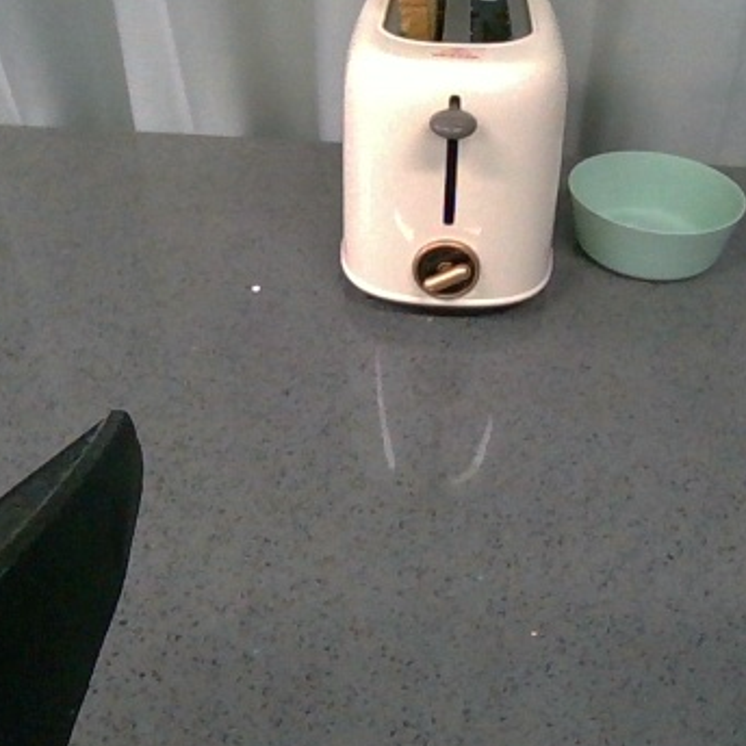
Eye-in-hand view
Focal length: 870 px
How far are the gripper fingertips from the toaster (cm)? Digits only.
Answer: 36.2
